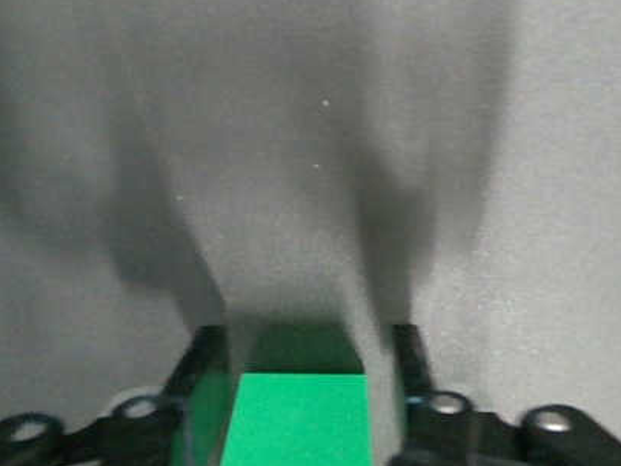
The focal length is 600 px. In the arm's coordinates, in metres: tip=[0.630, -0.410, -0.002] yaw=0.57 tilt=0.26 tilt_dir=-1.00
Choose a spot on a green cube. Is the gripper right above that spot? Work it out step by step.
Green cube: at (298, 437)
Spot straight below the gripper: (310, 377)
Offset right in the image ≈ 0.000 m
Offset up in the image ≈ 0.013 m, ignoring height (the point only appears below the landing spot because of the viewpoint)
Image right, in the arm's axes = (cos(yaw), sin(yaw)) = (cos(0.57), sin(0.57)) = (0.842, 0.540)
Image up, in the arm's axes = (-sin(yaw), cos(yaw)) = (-0.540, 0.842)
Move = offset right × image right + offset up × image up = 0.000 × (0.842, 0.540) + 0.013 × (-0.540, 0.842) = (-0.007, 0.011) m
Target = tip + move = (0.630, -0.410) + (-0.007, 0.011) = (0.623, -0.399) m
Distance to move = √((-0.007)² + 0.011²) = 0.013 m
Lined up (within 0.02 m)? 0.013 < 0.02, so yes
